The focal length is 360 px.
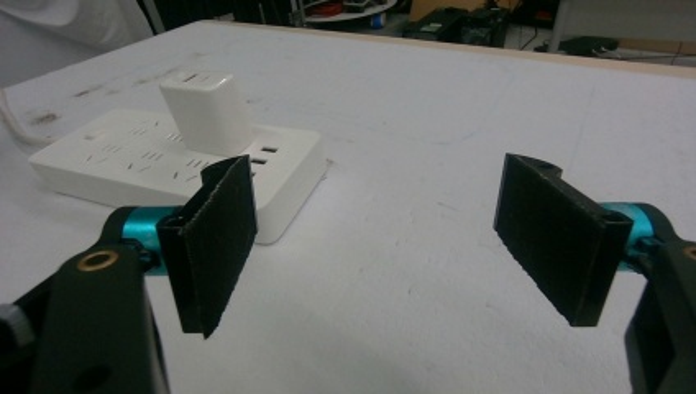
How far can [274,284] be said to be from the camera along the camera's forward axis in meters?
0.194

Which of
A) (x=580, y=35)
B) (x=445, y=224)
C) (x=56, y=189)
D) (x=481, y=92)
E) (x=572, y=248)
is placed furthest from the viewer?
(x=580, y=35)

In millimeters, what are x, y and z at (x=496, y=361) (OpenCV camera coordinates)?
(64, 71, 152)

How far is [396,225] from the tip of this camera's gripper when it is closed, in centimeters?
10.9

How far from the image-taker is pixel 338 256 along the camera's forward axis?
204 mm

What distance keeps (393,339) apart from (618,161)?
0.204m

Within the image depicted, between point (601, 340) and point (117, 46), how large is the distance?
200.2 cm

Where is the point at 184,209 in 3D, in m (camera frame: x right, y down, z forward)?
(-0.037, 0.003, 0.081)

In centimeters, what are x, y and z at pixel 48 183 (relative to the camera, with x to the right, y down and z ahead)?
(-23.0, -1.0, 27.1)

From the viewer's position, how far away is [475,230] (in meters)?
0.209

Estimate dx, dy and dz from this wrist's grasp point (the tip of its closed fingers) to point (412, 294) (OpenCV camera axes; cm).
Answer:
(2.4, 4.3, 6.9)

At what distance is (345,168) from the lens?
10.59 inches

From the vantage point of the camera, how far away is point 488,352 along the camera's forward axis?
0.155 m

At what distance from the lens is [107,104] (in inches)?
16.21

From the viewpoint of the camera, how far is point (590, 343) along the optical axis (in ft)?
0.504

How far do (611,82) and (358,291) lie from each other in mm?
322

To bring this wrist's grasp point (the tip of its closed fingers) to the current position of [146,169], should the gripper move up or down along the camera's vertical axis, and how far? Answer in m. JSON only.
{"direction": "up", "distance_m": 0.024}

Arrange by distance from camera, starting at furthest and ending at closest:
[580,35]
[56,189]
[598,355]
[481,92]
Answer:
[580,35] > [481,92] > [56,189] > [598,355]

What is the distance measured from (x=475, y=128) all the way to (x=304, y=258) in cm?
18.2

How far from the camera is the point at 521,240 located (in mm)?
97

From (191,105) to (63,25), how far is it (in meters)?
1.742

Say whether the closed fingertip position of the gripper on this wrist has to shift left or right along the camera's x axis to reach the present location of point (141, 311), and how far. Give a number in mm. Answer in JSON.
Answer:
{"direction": "left", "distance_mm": 42}

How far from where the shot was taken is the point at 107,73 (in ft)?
1.636

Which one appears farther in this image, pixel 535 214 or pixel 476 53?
pixel 476 53

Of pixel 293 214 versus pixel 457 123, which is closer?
pixel 293 214

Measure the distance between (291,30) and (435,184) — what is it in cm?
44.2

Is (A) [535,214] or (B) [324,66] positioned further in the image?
(B) [324,66]
